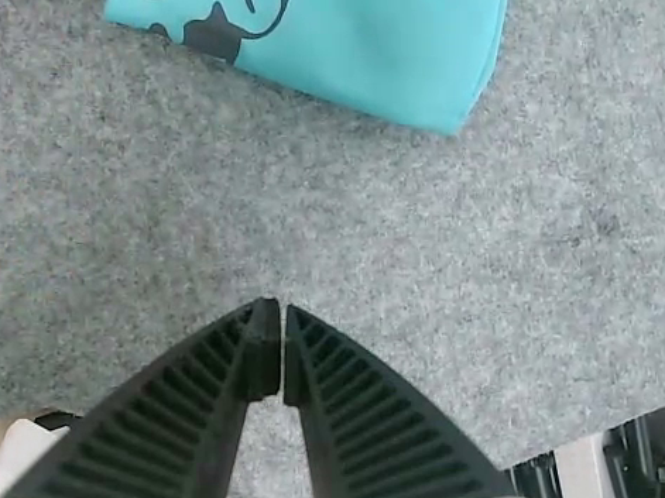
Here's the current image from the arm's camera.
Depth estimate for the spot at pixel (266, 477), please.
0.275 meters

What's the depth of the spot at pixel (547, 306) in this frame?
0.310 meters

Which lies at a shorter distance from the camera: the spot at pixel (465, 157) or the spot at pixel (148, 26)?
the spot at pixel (148, 26)

